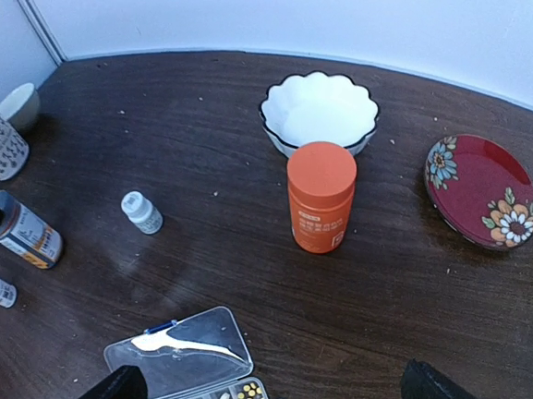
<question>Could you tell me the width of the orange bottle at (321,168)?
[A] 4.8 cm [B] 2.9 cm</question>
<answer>[A] 4.8 cm</answer>
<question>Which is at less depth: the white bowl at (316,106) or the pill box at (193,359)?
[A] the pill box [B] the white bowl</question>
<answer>[A] the pill box</answer>
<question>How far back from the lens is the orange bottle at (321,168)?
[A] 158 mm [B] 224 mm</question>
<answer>[B] 224 mm</answer>
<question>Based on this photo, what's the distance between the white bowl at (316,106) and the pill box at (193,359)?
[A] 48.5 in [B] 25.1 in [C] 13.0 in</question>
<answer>[C] 13.0 in</answer>
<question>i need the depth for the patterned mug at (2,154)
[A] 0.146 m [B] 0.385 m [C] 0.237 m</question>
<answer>[B] 0.385 m</answer>
